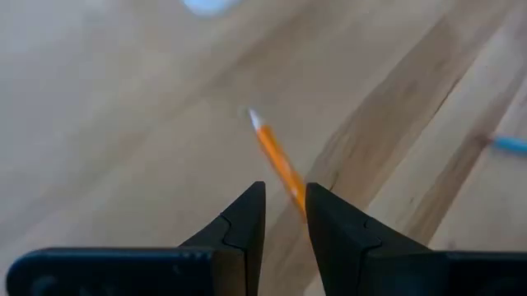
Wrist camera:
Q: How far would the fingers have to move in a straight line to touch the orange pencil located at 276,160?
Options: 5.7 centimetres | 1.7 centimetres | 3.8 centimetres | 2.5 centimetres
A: 3.8 centimetres
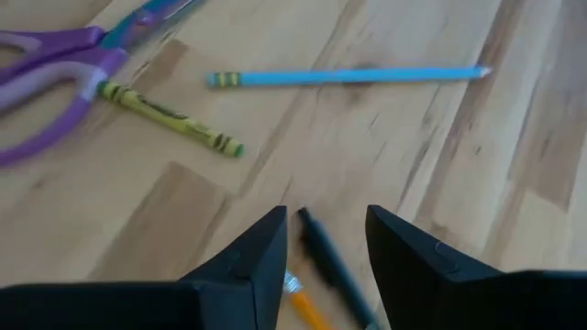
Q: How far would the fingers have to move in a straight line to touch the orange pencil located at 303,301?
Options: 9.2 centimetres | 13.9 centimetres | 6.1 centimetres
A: 6.1 centimetres
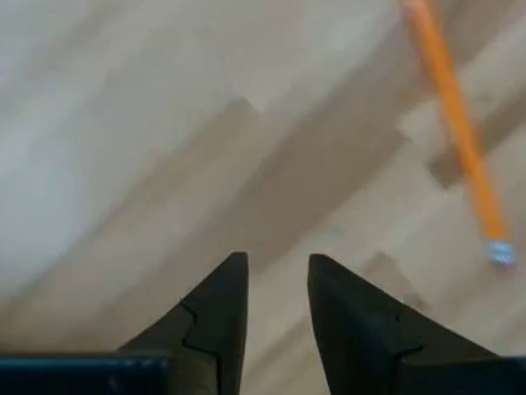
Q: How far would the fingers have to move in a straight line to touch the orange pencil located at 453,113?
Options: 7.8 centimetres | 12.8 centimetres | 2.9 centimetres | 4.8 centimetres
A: 12.8 centimetres
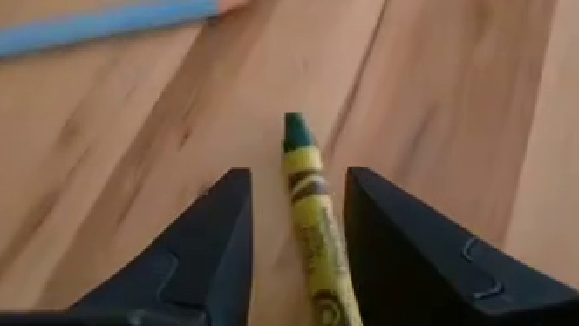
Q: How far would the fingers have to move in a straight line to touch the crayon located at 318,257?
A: 2.0 centimetres
